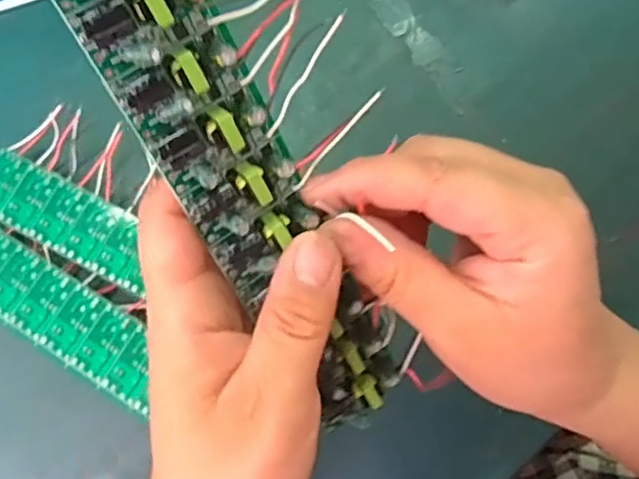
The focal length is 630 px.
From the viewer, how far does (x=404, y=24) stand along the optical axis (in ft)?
1.246

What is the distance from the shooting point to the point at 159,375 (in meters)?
0.197

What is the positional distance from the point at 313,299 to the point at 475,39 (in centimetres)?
25.5

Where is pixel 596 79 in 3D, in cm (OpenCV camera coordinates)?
(17.1, -9.9, 37.4)

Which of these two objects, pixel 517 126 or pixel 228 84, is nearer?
pixel 228 84

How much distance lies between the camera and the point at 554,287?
0.190 m

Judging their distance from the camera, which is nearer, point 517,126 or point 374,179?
point 374,179

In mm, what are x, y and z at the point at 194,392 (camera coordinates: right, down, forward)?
(-36, 43, 193)

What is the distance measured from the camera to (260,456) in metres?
0.191

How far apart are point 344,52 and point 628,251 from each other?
198 millimetres

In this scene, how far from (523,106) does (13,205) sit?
29.9 cm

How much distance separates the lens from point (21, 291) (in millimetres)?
348

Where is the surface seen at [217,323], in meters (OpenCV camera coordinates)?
(-0.031, 0.025, 0.202)

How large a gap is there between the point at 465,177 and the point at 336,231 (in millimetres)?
42

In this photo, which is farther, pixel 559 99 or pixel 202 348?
pixel 559 99

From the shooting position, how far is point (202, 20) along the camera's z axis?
0.171 meters

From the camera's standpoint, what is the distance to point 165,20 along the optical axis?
0.155 meters

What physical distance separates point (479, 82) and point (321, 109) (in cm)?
9.9

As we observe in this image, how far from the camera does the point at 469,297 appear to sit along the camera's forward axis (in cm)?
19.9

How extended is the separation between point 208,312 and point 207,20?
8.8cm

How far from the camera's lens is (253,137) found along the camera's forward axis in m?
0.193
